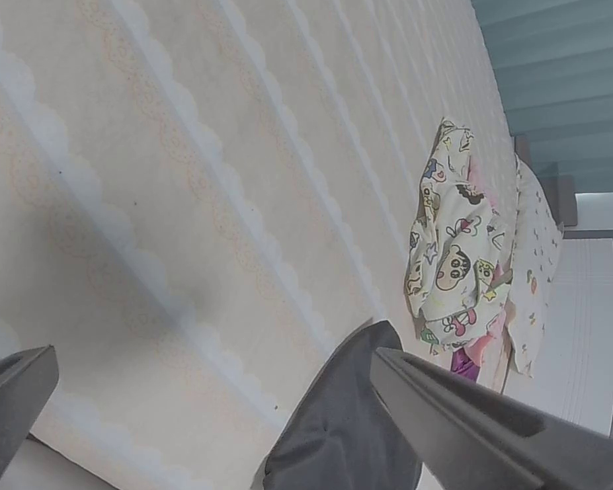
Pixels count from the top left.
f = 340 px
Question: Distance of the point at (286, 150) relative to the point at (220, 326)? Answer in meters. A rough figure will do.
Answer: Around 0.13 meters, point to point.

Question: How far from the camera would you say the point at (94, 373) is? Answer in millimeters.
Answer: Around 145 millimeters.

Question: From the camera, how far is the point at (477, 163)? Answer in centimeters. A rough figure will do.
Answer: 70 centimeters, roughly.

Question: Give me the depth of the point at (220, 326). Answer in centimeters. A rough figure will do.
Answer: Somewhere near 21 centimeters.

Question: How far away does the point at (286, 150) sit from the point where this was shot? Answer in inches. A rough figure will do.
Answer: 10 inches from the camera.

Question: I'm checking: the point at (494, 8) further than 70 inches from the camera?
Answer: nope

